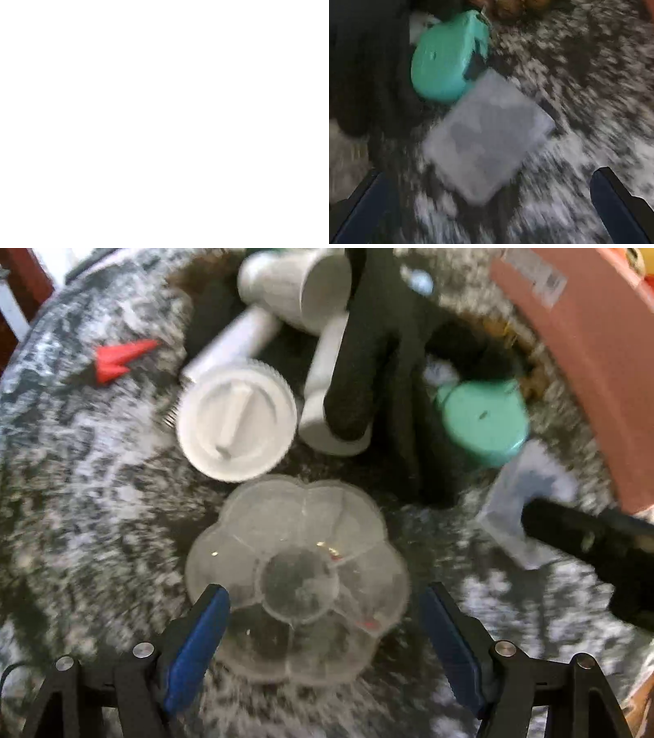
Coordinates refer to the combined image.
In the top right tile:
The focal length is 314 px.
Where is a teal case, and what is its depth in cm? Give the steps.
Location: (449, 57)
Edges: (417, 93), (484, 15)
Size in the image = sqrt((484 - 417)**2 + (93 - 15)**2) = 103 px
True size ~ 7.6 cm
Depth = focal length * true size / size in the image = 314 * 7.6 / 103 = 23.2 cm
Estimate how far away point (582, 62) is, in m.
0.211
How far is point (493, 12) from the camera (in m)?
0.234
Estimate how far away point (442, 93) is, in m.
0.217
